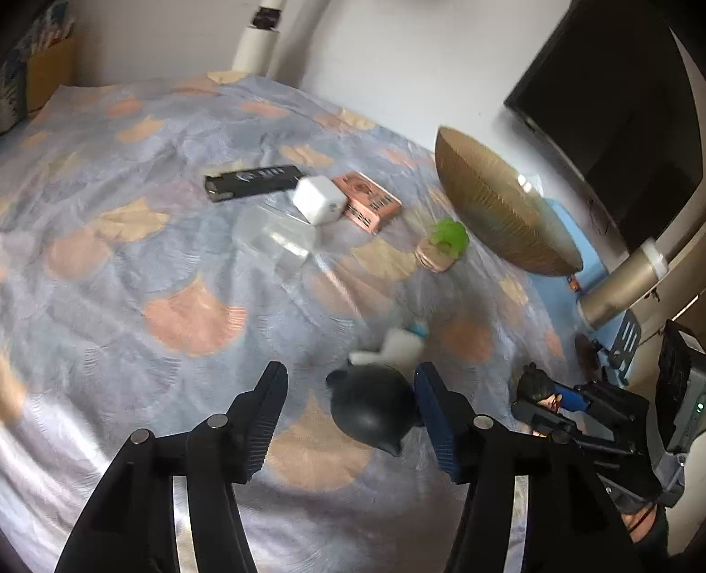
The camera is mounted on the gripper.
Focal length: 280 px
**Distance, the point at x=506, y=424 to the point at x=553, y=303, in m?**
I'd say 0.252 metres.

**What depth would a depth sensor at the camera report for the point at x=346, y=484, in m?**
The camera is 0.108 metres from the point at x=346, y=484.

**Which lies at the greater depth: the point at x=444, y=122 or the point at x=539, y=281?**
That's the point at x=444, y=122.

